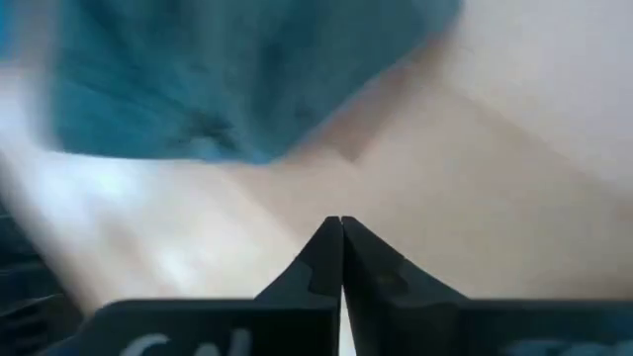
The actual distance between the point at (221,140) and the point at (513,120) is close to 13cm.
The distance between the lens and the point at (507,257) is 12cm.
Between the point at (537,207) and the point at (178,276), the object deeper in the scene is the point at (178,276).
As the crow flies, the point at (178,276) to the point at (108,194) is 8cm.
Out of the point at (513,120) and the point at (193,255), the one further from the camera is the point at (193,255).
